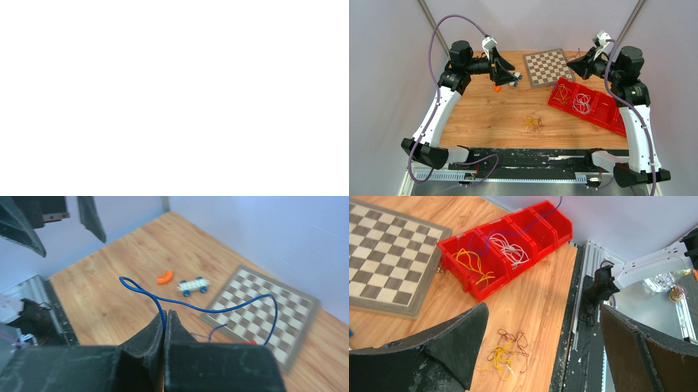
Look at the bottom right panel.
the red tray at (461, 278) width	0.18 m
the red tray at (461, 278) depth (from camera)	0.52 m
